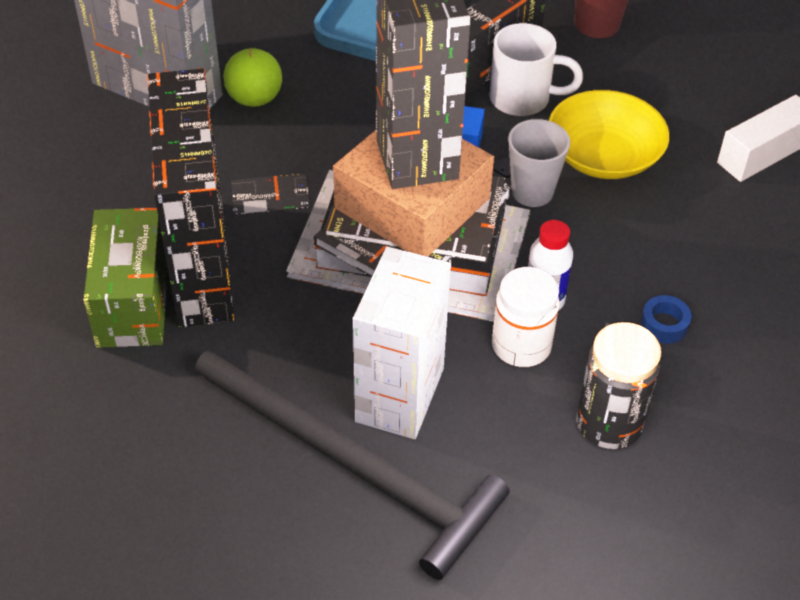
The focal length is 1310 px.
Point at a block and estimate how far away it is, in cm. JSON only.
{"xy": [762, 140], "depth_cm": 148.6}
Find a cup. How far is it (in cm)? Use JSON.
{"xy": [533, 173], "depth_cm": 143.4}
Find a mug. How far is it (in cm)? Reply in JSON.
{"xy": [527, 79], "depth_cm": 153.7}
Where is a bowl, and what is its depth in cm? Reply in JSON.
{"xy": [611, 133], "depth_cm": 155.7}
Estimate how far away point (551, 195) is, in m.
1.481
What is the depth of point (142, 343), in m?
1.346
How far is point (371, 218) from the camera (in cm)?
135.2
